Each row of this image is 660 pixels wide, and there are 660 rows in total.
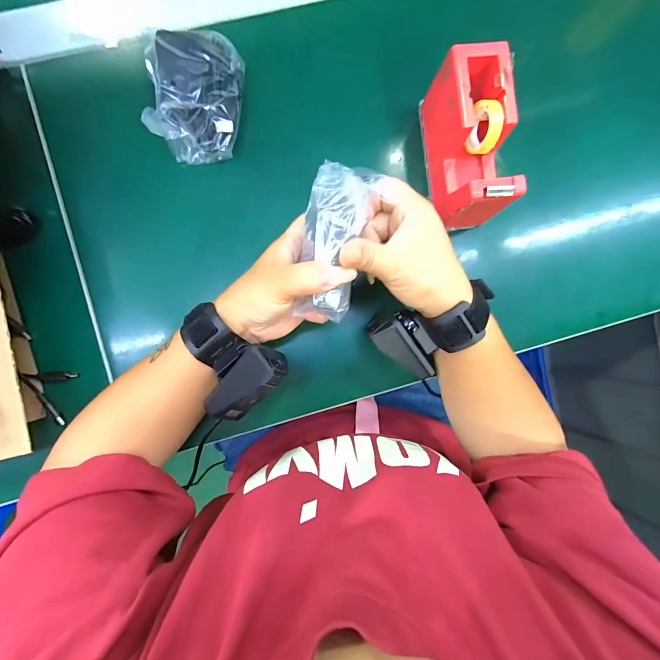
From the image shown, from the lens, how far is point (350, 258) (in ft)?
0.686

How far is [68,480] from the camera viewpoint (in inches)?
9.04

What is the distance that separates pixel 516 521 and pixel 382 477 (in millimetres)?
94

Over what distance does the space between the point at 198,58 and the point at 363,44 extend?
0.533 feet

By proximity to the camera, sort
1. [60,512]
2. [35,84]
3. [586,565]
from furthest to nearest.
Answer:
[35,84]
[60,512]
[586,565]

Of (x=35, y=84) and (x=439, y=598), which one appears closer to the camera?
(x=439, y=598)

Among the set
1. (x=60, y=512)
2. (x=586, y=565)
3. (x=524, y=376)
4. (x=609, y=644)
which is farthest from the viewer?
(x=524, y=376)

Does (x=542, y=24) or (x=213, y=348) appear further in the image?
(x=542, y=24)

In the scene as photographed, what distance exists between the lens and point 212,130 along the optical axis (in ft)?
0.978

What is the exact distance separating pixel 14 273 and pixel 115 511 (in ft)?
0.814

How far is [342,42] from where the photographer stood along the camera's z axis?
33.1 cm

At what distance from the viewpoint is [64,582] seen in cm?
17.4

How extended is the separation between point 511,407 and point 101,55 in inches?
20.19

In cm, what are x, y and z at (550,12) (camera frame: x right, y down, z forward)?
(28.2, -40.6, 42.5)

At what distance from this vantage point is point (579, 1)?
1.340 feet

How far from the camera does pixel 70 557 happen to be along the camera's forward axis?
0.612 feet

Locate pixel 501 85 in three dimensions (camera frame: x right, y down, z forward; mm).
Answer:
(139, -199, 270)

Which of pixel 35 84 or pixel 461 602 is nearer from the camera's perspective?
pixel 461 602

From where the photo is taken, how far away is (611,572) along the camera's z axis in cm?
17.7

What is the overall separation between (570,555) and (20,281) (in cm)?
47.9

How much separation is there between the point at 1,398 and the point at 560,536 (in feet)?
1.302

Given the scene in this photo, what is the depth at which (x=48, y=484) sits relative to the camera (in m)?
0.229

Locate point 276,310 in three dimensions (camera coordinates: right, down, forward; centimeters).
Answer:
(-3.8, -1.4, 23.6)
